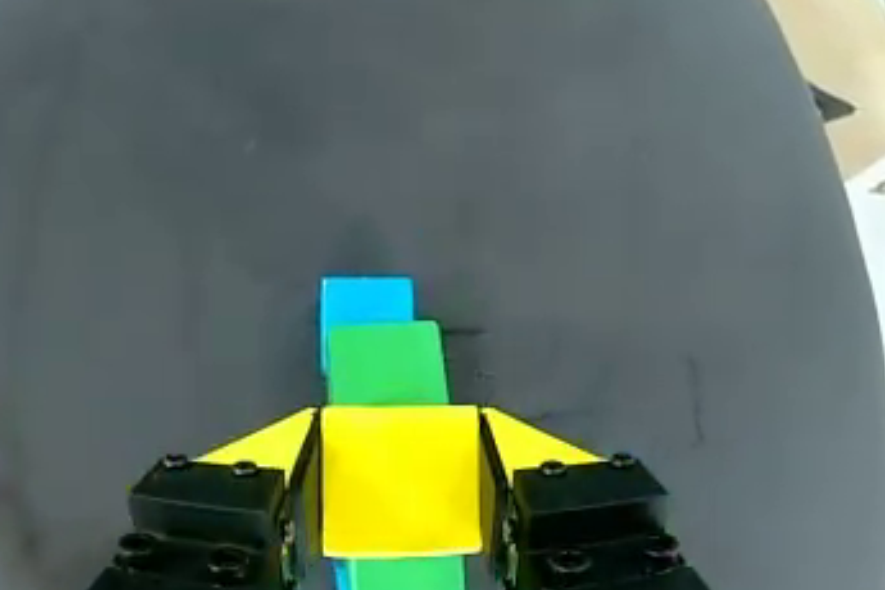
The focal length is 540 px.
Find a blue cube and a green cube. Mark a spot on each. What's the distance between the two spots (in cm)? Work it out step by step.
Blue cube: pixel (347, 301), depth ≈ 16.9 cm
Green cube: pixel (383, 365), depth ≈ 13.5 cm
Offset across the image ≈ 1.8 cm
Depth offset = 16.9 - 13.5 = 3.4 cm
Straight-line distance = sqrt(offset across the image^2 + depth offset^2) = sqrt(1.8^2 + 3.4^2) = 3.8 cm
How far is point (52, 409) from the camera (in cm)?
15.9
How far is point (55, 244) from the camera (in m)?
0.182
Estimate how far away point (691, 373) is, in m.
0.208
